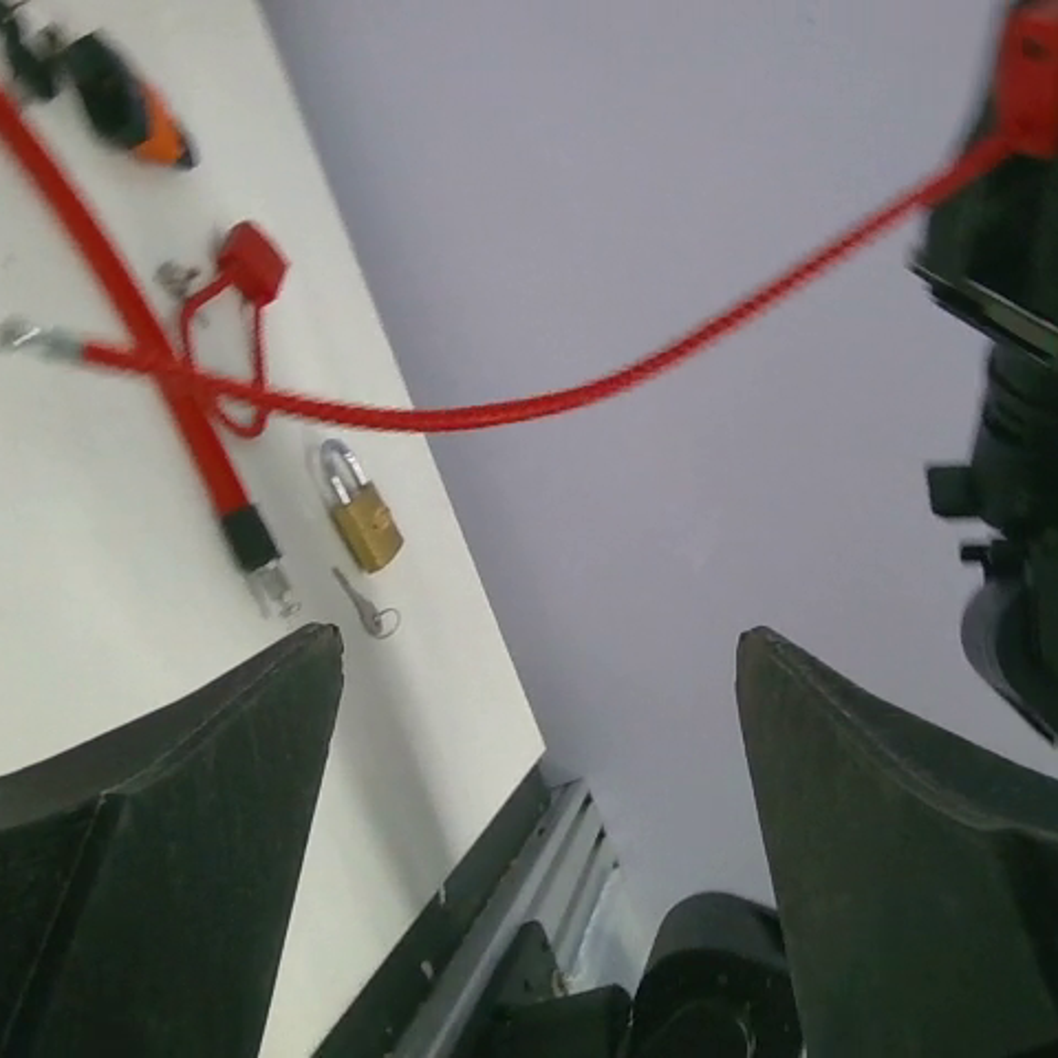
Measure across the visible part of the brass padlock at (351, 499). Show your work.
Real span ≈ 7.2 cm
Opposite edges: (321, 446), (387, 563)
Span in the image = √((387 - 321)² + (563 - 446)²) = 134 px
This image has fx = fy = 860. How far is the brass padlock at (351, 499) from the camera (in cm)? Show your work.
Depth = focal length · real span / span in the image = 860 · 7.2 / 134 = 46.2 cm
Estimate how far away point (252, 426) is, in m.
0.403
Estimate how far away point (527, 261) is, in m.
0.685
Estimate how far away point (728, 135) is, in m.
0.649
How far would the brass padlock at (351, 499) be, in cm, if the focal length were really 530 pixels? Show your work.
Depth = focal length · real span / span in the image = 530 · 7.2 / 134 = 28.5 cm
